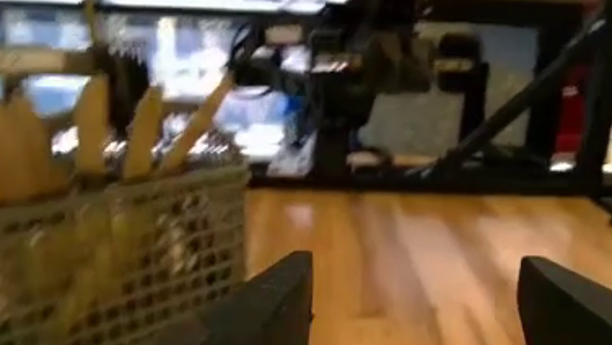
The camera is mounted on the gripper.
In this image, which is closer: the surface at (139, 311) or the surface at (513, 15)?

surface at (139, 311)

How far away from the viewer does the caddy seen at (48, 272) sit, in inches? Digits only.

12.3

Is it the surface at (352, 65) or the surface at (0, 213) that's farther from the camera?

surface at (352, 65)

Say the depth of the surface at (233, 326). (in inches) Digits only.

2.8

whats closer to the camera the surface at (476, 17) or the surface at (505, 301)

surface at (505, 301)

